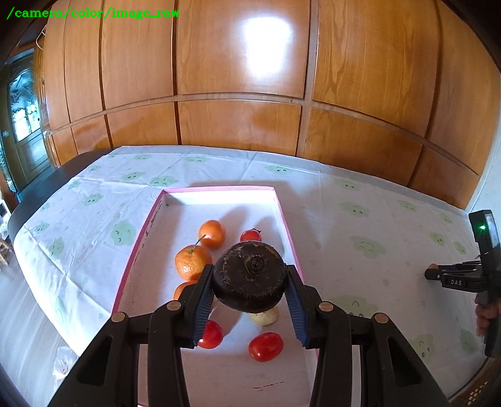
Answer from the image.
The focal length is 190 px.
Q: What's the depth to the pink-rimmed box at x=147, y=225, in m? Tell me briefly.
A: 0.236 m from the camera.
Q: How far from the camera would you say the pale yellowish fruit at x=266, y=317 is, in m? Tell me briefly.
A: 0.157 m from the camera.
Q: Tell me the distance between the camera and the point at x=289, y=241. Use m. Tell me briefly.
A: Maybe 0.219 m.
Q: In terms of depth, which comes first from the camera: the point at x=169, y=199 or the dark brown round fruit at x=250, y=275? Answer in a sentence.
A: I'd say the dark brown round fruit at x=250, y=275.
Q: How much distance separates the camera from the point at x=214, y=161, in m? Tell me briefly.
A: About 0.439 m.
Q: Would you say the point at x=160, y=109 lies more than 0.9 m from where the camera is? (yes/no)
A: No.
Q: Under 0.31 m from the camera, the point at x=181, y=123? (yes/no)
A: No.
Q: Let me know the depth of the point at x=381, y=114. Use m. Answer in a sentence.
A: The point at x=381, y=114 sits about 0.362 m away.
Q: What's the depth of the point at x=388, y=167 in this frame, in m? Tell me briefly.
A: Estimated at 0.443 m.
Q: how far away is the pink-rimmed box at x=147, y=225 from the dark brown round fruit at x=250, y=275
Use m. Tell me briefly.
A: Straight line: 0.197 m.
